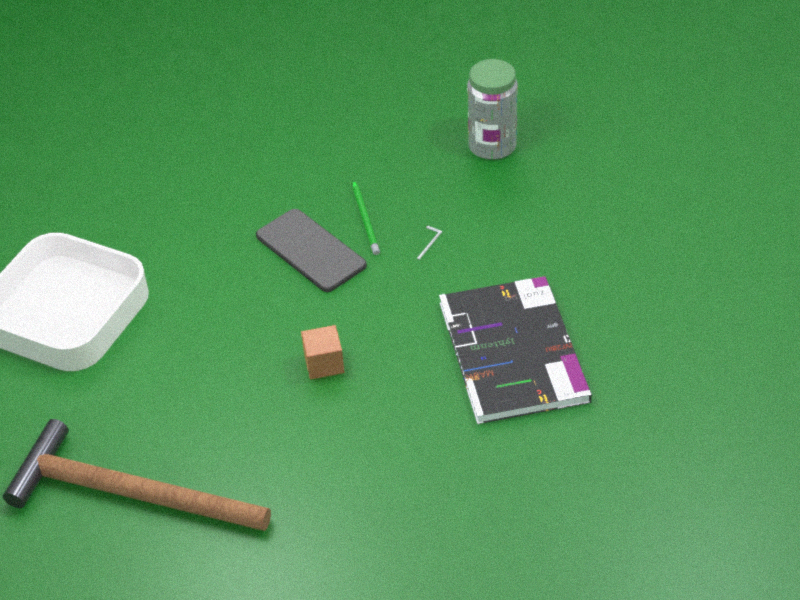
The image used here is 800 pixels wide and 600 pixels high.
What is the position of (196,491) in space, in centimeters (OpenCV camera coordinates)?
(-22.4, 21.1, 165.6)

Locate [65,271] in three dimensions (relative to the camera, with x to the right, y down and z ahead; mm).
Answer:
(-431, -37, 1935)

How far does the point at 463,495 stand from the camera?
1.666 metres

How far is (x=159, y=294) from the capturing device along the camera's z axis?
190.3 centimetres

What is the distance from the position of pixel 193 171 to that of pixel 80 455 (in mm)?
497

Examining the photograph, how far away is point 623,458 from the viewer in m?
1.691

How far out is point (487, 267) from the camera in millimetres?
1911

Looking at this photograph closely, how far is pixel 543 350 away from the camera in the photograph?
178.9 centimetres

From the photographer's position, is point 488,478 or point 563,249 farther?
point 563,249

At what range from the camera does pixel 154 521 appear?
166.0 cm

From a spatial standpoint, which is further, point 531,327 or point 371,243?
point 371,243

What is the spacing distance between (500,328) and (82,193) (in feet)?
2.049

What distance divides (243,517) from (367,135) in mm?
674

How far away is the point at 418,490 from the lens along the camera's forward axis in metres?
1.673

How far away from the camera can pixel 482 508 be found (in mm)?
1652

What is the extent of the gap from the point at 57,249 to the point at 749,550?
947mm

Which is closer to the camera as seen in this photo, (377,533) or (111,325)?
(377,533)
